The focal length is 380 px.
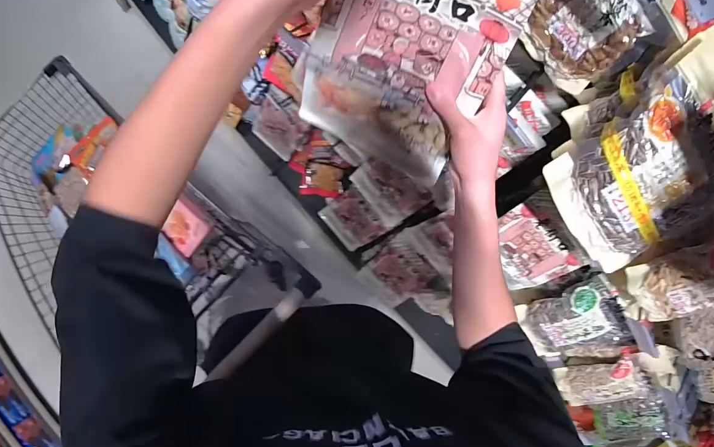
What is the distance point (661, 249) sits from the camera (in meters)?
0.415

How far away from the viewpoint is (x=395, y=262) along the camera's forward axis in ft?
3.618

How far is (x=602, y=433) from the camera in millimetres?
704

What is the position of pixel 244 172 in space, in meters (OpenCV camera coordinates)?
(-0.432, -0.193, 1.395)

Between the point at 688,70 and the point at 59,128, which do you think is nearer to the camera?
the point at 688,70

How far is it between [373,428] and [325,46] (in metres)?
0.359

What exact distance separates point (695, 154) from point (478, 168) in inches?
9.74

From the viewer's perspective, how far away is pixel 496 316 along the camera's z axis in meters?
0.413

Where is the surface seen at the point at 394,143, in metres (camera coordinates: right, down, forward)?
(0.040, -0.085, 0.395)

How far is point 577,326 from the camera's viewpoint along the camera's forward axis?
1.934 ft

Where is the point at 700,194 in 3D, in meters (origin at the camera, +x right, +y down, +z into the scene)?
(0.370, -0.020, 0.278)

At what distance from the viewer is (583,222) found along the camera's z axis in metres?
0.373

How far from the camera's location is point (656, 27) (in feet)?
0.958

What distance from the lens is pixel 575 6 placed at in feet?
1.039

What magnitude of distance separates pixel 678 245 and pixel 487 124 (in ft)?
1.100

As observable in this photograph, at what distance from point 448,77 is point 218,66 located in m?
0.214

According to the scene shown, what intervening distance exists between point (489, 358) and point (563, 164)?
0.237 meters

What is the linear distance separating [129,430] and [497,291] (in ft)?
1.259

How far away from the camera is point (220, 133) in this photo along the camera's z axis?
133.9 cm
